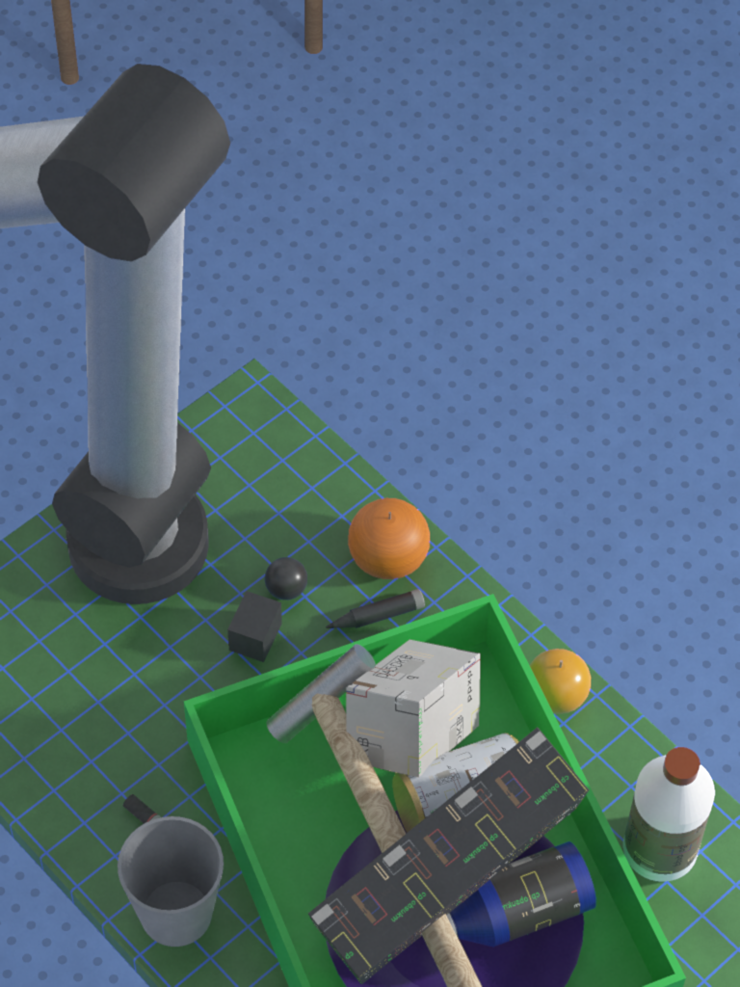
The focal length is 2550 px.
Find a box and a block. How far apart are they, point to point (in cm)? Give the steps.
Box: pixel (449, 855), depth ≈ 200.8 cm
Block: pixel (254, 626), depth ≈ 234.3 cm
Difference across the image ≈ 23.4 cm
Depth difference = 234.3 − 200.8 = 33.5 cm
Straight-line distance = √(difference across the image² + depth difference²) = √(23.4² + 33.5²) = 40.9 cm
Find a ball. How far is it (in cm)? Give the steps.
Location: (285, 578)
Edges: (286, 557), (286, 600)
Span in pixels = 600 − 557 = 43 px
Real span ≈ 4.0 cm
Depth = focal length × real span ÷ span in pixels = 2550 × 4.0 ÷ 43 = 237.2 cm
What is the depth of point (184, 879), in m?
2.24
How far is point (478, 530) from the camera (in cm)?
348.3
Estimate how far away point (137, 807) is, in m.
2.27
